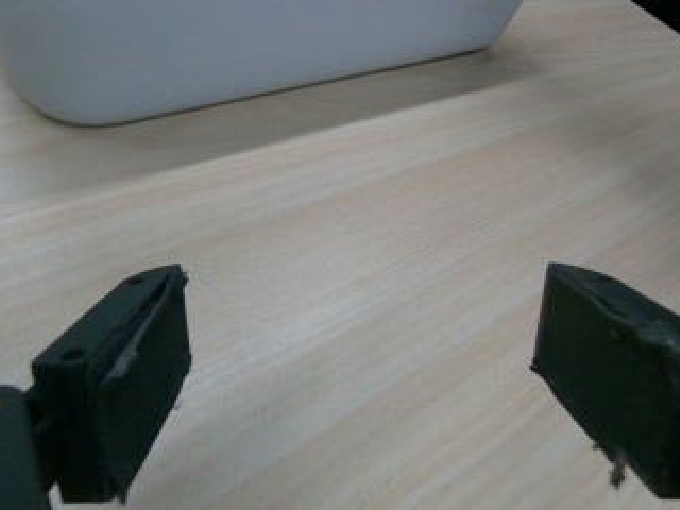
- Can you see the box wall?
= yep
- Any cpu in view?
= nope
